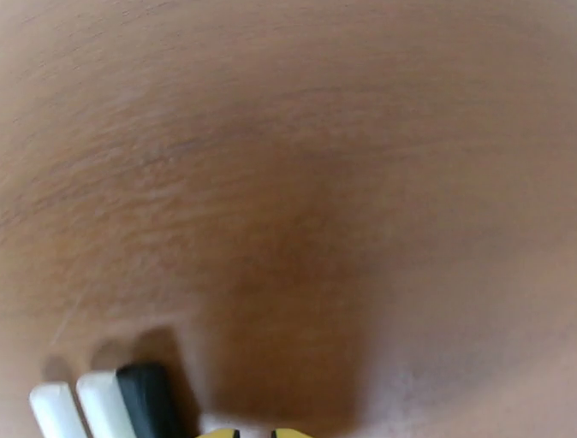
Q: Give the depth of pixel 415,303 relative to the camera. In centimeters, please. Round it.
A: 10cm
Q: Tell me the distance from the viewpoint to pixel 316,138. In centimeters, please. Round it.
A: 10cm
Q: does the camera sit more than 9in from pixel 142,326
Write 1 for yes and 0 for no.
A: 0
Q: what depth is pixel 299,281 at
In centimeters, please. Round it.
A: 10cm
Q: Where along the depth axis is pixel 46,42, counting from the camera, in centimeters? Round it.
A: 10cm
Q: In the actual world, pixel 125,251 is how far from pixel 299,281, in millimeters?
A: 50mm
